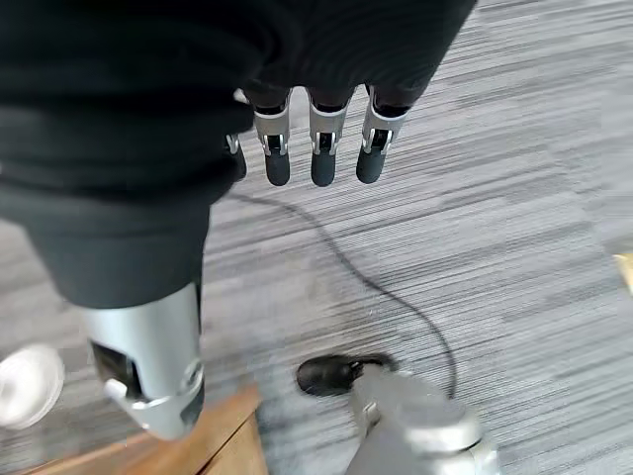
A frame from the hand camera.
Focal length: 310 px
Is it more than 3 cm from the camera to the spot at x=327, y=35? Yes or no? yes
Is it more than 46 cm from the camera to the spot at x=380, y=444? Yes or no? no
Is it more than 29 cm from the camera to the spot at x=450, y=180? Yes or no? yes
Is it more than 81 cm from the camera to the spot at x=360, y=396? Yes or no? no
